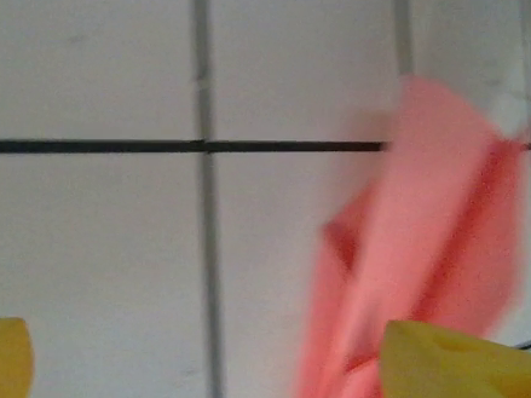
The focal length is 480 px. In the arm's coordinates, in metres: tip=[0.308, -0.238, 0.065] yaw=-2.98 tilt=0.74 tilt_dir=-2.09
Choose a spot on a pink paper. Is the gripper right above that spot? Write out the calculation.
Pink paper: pixel (423, 249)
Spot straight below the gripper: (112, 300)
Gap right in the image ≈ 0.116 m
Gap up in the image ≈ 0.011 m
Image right, in the arm's axes = (cos(yaw), sin(yaw)) = (cos(-2.98), sin(-2.98)) = (-0.987, -0.161)
Image up, in the arm's axes = (-sin(yaw), cos(yaw)) = (0.161, -0.987)
Move = gap right × image right + gap up × image up = 0.116 × (-0.987, -0.161) + 0.011 × (0.161, -0.987) = (-0.113, -0.030) m
Goal = tip + move = (0.308, -0.238) + (-0.113, -0.030) = (0.195, -0.268) m
Distance to move = √((-0.113)² + (-0.030)²) = 0.117 m
Lined up (within 0.02 m)? 0.117 ≥ 0.02, so no
